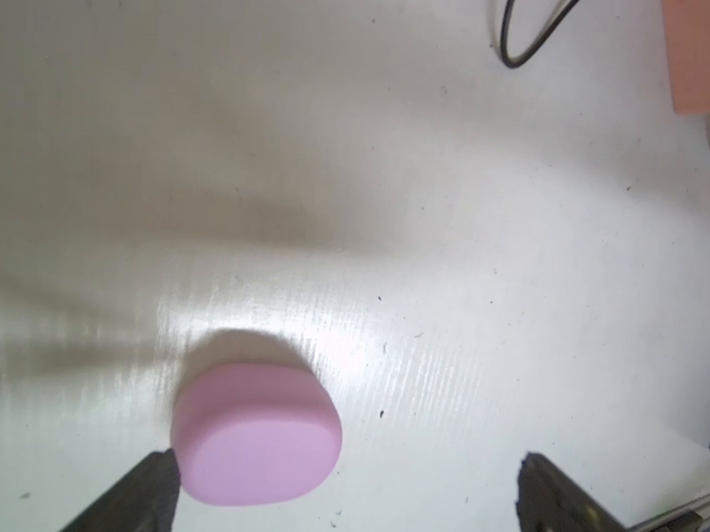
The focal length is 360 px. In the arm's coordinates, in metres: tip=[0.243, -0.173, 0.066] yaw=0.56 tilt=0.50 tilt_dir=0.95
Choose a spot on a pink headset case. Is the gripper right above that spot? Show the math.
Pink headset case: pixel (256, 443)
Going straight down, the gripper lands at: (306, 404)
Offset right in the image ≈ -0.018 m
Offset up in the image ≈ -0.006 m
Image right, in the arm's axes = (cos(yaw), sin(yaw)) = (cos(0.56), sin(0.56)) = (0.847, 0.531)
Image up, in the arm's axes = (-sin(yaw), cos(yaw)) = (-0.531, 0.847)
Move = offset right × image right + offset up × image up = -0.018 × (0.847, 0.531) + (-0.006) × (-0.531, 0.847) = (-0.012, -0.015) m
Target = tip + move = (0.243, -0.173) + (-0.012, -0.015) = (0.231, -0.188) m
Distance to move = √((-0.012)² + (-0.015)²) = 0.019 m
Lined up (within 0.02 m)? 0.019 < 0.02, so yes
